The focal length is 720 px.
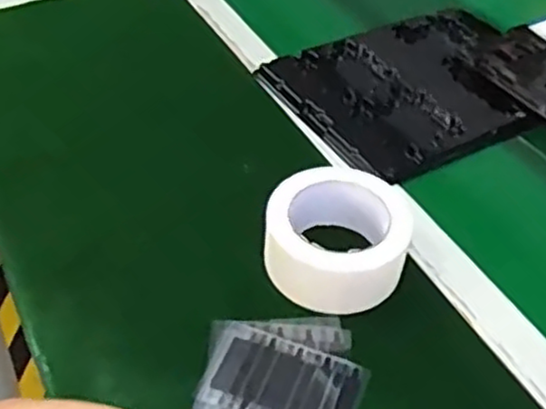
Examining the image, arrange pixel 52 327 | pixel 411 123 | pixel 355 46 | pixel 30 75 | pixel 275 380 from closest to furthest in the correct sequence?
1. pixel 275 380
2. pixel 52 327
3. pixel 411 123
4. pixel 355 46
5. pixel 30 75

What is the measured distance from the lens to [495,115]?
0.735 meters

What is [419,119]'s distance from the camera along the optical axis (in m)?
0.737

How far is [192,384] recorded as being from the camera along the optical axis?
0.504 metres

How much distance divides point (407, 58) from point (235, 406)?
47.3cm

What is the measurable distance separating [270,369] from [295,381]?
2.1cm

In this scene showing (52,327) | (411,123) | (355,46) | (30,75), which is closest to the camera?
(52,327)

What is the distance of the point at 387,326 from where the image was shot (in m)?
0.552

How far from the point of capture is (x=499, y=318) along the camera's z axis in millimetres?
561

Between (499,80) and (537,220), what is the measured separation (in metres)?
0.155

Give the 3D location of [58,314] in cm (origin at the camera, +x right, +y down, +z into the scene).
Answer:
(-17.7, 9.1, 58.7)

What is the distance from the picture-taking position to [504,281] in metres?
0.753

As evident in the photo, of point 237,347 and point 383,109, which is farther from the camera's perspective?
point 383,109

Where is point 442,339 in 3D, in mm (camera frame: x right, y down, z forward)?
(128, 102, 543)

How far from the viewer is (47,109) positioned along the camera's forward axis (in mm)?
1140

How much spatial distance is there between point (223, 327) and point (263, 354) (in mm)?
38

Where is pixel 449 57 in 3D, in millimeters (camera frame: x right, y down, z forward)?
(197, -164, 802)

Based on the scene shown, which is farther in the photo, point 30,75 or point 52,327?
point 30,75

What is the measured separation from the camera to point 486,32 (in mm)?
833

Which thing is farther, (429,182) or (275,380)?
(429,182)

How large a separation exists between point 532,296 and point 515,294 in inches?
0.66

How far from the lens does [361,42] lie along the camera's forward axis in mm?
814

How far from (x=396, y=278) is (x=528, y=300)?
23.5 cm
